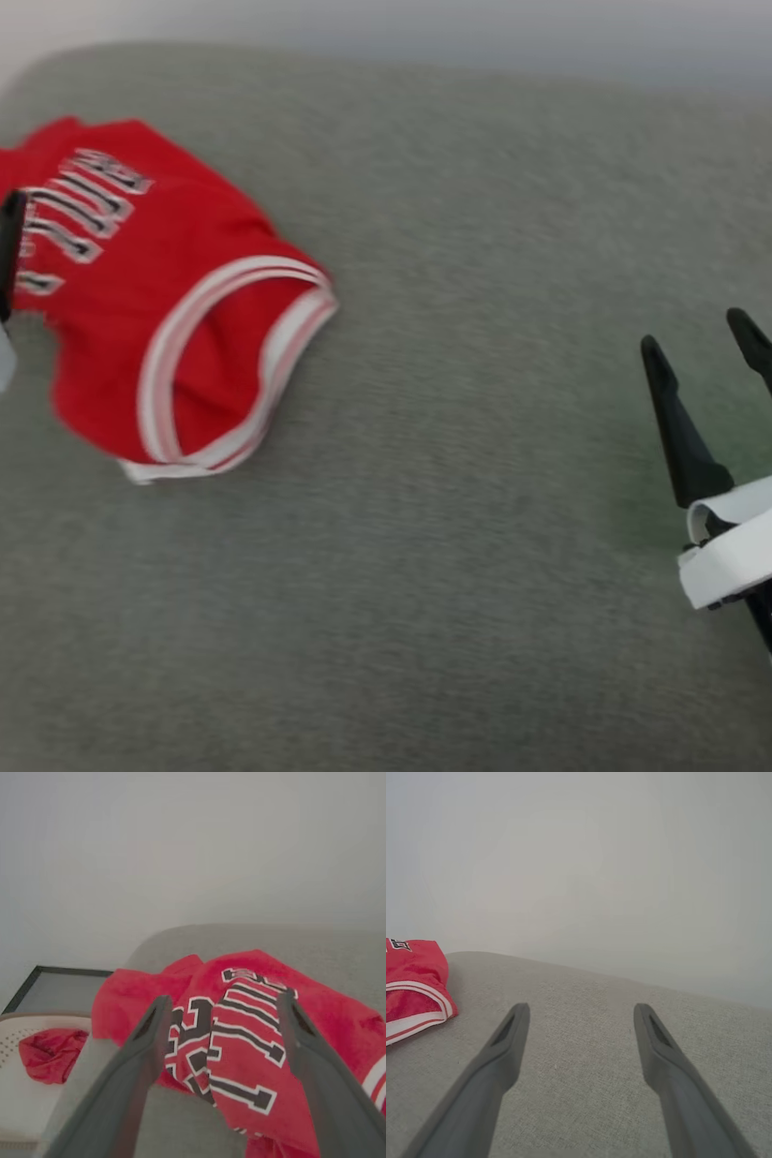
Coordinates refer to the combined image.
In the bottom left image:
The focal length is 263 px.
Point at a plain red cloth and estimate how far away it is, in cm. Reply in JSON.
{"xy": [48, 1053], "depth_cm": 52.2}
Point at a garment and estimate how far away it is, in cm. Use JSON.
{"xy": [342, 1029], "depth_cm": 20.4}
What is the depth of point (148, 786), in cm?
40.7
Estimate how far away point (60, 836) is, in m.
0.487
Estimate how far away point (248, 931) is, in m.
0.398
